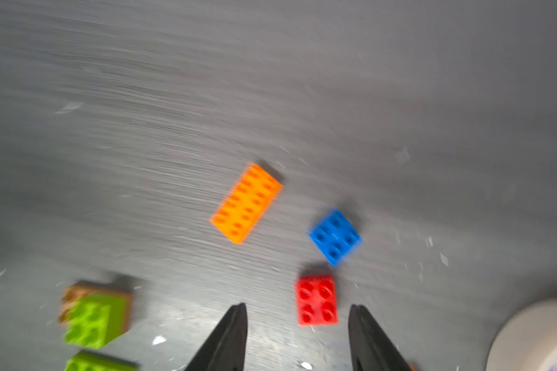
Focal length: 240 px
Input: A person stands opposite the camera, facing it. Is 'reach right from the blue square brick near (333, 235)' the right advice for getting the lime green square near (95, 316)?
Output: yes
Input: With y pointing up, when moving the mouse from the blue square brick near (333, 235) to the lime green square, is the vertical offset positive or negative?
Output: negative
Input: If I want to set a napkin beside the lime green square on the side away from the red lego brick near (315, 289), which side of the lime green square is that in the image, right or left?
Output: left
